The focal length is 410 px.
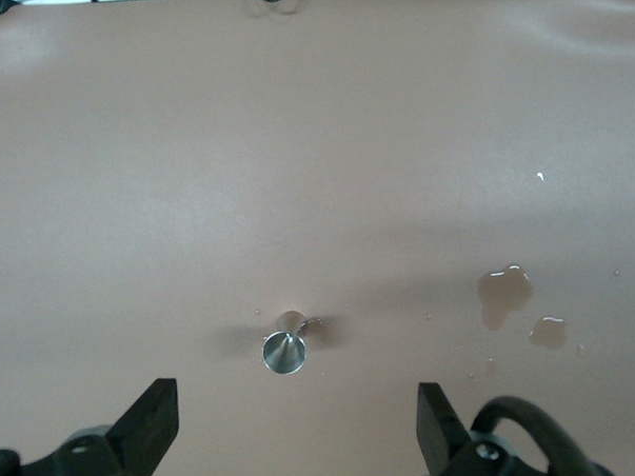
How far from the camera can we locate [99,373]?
0.56 metres

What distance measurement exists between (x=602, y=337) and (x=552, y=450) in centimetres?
57.9

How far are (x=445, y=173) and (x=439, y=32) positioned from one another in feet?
0.61

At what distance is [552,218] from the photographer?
21.77 inches

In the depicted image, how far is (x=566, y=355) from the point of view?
0.56m

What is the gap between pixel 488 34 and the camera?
54.1 centimetres

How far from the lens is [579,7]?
0.54 metres

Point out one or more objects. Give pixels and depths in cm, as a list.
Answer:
- jigger (285, 346): 45.3 cm

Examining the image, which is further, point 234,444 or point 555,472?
point 234,444

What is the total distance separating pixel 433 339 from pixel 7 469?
52.7 cm

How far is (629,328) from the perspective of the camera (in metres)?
0.56

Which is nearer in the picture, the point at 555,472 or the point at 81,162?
the point at 555,472

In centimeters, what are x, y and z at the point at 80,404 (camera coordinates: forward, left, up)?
(56.4, 33.1, -23.3)

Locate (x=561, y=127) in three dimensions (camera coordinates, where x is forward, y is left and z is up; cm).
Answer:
(54.7, -33.1, 14.9)

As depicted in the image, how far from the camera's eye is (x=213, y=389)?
56.3cm

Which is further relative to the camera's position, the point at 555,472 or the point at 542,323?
the point at 542,323

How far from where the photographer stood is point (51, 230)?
1.812 ft

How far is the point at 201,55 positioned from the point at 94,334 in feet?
1.33
